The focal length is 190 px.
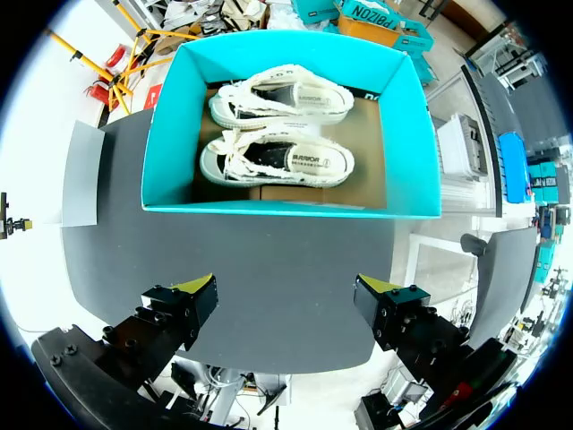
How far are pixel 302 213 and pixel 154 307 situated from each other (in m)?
0.156

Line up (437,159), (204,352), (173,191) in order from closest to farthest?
(437,159) → (173,191) → (204,352)

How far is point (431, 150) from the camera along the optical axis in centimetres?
20.4

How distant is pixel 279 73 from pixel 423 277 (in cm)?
144.9

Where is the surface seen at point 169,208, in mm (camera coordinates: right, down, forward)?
(-139, -6, 192)

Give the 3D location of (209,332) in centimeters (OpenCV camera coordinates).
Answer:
(-18.2, 27.9, 34.9)

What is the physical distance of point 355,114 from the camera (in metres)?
0.342

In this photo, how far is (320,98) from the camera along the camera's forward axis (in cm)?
30.5

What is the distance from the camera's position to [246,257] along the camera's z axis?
1.149 feet

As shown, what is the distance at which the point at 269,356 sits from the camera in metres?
0.353

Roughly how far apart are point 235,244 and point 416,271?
1.273 m

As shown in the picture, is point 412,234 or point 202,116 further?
point 412,234

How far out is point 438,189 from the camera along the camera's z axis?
199 millimetres

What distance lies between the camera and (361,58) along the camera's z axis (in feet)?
0.756

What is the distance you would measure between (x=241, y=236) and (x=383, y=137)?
0.355 meters

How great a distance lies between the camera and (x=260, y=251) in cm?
35.0

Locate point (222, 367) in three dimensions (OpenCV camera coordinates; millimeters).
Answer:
(-173, 409, 352)

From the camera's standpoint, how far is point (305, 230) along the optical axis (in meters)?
0.350

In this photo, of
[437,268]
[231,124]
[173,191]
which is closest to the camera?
[173,191]

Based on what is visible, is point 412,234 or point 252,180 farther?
point 412,234

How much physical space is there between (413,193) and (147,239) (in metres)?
0.545

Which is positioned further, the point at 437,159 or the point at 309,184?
the point at 309,184

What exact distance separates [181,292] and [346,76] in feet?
1.332
